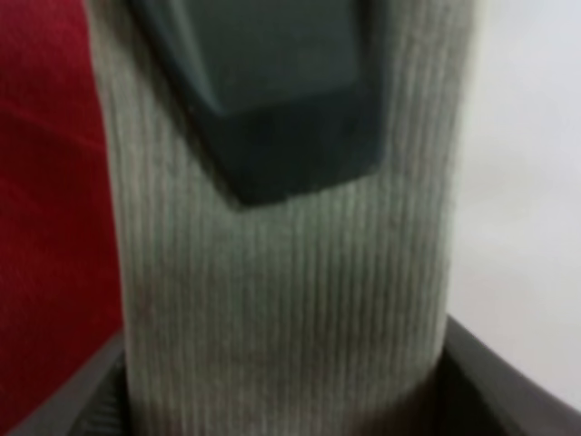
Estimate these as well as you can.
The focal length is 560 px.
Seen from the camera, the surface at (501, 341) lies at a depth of three hundred ninety-one millimetres.
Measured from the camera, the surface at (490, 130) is three hundred fifty-five millimetres away.
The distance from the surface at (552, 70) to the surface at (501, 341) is one hundred eighty-two millimetres.
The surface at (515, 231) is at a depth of three hundred sixty-nine millimetres.
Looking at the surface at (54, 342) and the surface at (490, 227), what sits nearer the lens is the surface at (54, 342).
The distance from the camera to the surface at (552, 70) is three hundred forty-nine millimetres.
